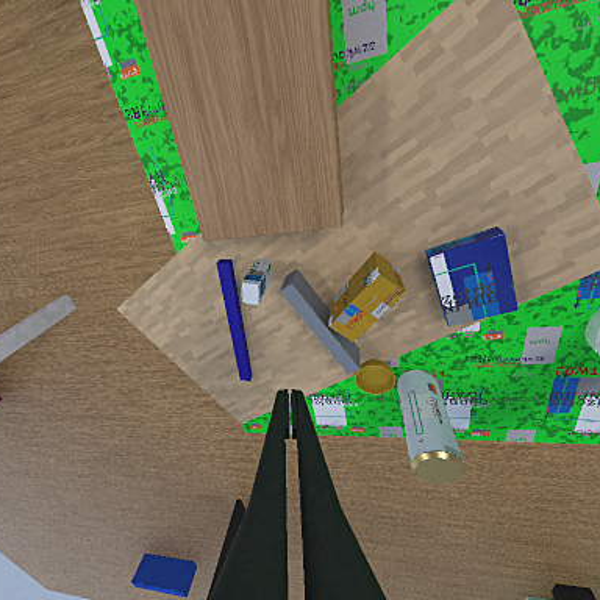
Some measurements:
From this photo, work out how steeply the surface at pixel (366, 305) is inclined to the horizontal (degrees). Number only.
0
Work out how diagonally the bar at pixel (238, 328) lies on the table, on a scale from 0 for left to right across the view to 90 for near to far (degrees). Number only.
87
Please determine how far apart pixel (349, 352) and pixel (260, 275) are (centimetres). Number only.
15.2
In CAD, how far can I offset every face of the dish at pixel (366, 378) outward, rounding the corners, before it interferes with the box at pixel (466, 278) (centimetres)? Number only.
9.8
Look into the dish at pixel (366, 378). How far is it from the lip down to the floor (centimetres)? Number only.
1.4
